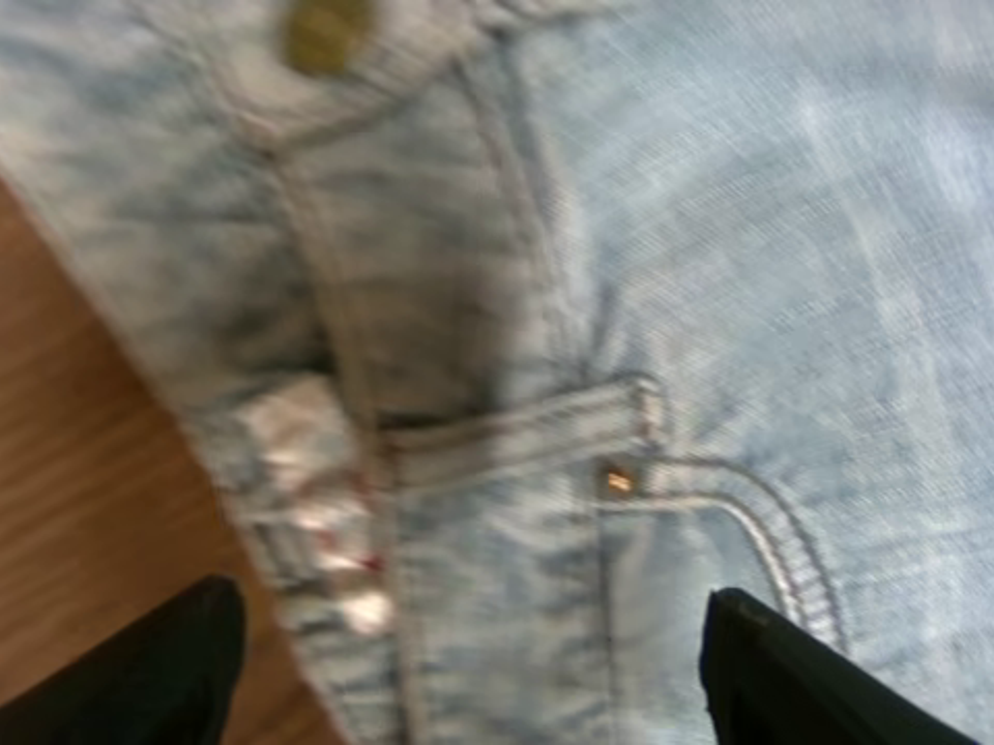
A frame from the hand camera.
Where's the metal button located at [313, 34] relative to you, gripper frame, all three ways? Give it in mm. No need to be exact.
left: 29 mm, up: 74 mm, forward: 63 mm
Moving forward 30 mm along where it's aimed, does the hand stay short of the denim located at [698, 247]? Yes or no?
yes
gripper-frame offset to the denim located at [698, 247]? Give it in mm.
right: 44 mm, up: 36 mm, forward: 60 mm
